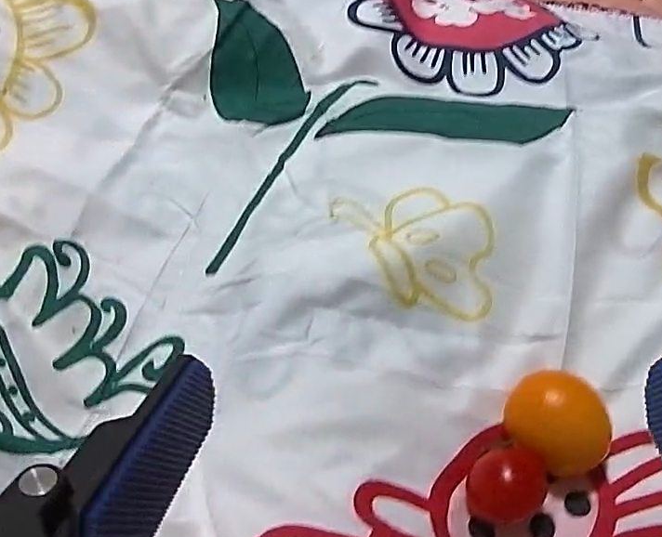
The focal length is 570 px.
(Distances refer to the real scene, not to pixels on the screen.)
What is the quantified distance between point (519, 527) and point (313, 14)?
362 mm

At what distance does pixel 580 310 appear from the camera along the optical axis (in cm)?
23.9

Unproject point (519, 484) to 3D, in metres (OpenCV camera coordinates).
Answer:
(0.063, 0.078, 0.184)

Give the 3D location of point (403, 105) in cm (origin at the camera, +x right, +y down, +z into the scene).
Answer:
(4.3, -9.7, 33.0)

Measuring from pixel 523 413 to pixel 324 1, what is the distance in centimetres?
33.9

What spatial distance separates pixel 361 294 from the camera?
0.773ft

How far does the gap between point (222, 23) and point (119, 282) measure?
0.660 ft

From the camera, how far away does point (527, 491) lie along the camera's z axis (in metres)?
0.184

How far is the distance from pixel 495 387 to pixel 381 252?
7.6 cm

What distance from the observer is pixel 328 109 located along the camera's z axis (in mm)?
320

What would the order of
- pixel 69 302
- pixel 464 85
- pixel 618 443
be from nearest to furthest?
pixel 618 443
pixel 69 302
pixel 464 85

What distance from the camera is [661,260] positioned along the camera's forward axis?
0.248 metres

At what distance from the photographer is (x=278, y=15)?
383 millimetres

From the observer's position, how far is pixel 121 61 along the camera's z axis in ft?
1.100

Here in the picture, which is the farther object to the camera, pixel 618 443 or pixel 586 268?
pixel 586 268

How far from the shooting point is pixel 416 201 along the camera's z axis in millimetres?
267

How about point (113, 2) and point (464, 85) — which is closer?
point (113, 2)

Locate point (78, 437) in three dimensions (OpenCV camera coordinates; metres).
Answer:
(-0.096, 0.064, 0.194)

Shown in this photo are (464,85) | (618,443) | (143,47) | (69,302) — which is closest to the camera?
(618,443)

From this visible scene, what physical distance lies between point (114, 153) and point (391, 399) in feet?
0.672

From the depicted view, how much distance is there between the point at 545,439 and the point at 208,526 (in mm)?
123

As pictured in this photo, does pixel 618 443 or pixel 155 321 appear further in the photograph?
pixel 155 321

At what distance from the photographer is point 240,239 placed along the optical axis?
27.3cm
